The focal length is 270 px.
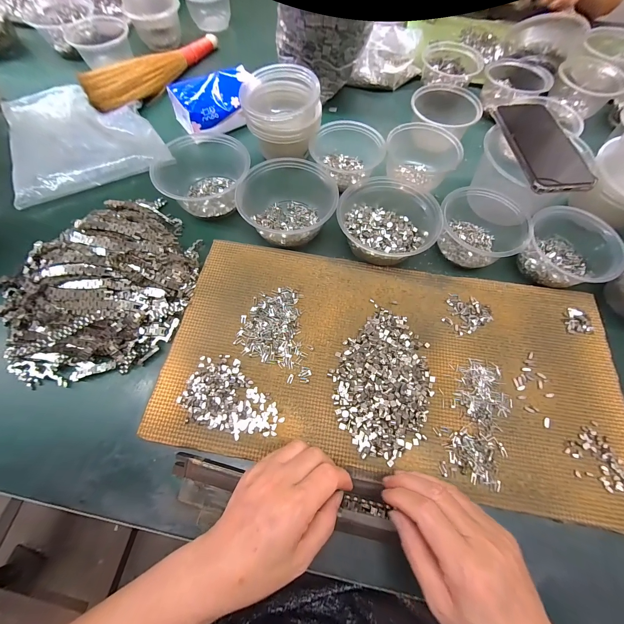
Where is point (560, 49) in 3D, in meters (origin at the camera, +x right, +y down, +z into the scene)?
(0.445, -0.469, 0.487)

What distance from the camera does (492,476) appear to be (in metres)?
0.275

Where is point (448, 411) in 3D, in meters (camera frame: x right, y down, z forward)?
(0.152, 0.111, 0.303)

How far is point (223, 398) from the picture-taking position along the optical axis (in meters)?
0.298

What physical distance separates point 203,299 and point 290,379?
156mm

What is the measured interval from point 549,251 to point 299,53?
520mm

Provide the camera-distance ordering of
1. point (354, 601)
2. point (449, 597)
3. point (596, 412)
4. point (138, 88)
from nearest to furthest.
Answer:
point (449, 597) → point (354, 601) → point (596, 412) → point (138, 88)

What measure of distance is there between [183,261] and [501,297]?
1.402 feet

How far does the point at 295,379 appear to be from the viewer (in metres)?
0.315

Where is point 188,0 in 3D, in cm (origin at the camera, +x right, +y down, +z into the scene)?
(-26.8, -67.8, 59.3)

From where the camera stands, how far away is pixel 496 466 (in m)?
0.279

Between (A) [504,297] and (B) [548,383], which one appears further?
(A) [504,297]

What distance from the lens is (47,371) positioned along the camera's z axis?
12.24 inches

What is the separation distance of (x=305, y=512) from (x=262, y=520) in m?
0.033

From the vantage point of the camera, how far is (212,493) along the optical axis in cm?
27.1

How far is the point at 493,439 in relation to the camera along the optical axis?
290 millimetres

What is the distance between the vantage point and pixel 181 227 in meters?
0.410

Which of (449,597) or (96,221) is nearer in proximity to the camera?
(449,597)

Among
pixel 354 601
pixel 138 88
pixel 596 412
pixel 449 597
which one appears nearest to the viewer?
pixel 449 597

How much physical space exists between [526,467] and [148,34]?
0.981 metres

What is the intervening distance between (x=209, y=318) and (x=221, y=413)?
0.118 meters

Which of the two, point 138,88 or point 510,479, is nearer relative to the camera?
point 510,479

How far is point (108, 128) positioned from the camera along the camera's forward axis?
1.522ft
